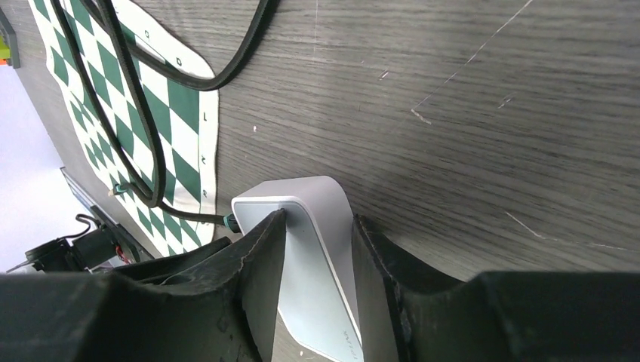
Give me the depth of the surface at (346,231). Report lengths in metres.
0.147 meters
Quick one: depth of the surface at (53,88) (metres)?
0.469 meters
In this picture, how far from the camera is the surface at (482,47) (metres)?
0.089 meters
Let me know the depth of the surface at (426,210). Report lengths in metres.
0.125 meters
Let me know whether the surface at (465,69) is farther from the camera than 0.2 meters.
no
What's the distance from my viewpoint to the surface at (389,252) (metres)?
0.095 meters
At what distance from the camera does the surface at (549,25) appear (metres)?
0.078 meters
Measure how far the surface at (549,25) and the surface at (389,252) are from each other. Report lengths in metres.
0.070 meters
